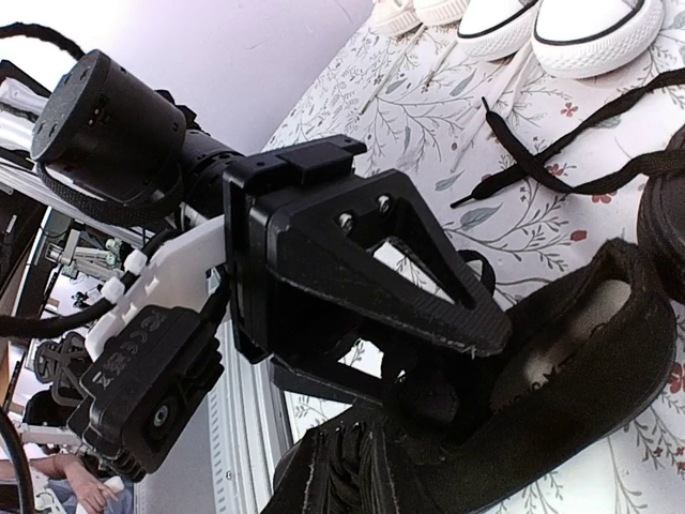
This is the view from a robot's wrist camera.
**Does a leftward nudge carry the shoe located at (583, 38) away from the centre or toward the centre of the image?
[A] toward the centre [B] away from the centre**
[A] toward the centre

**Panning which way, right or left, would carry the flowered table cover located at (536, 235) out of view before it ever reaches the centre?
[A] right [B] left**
[B] left

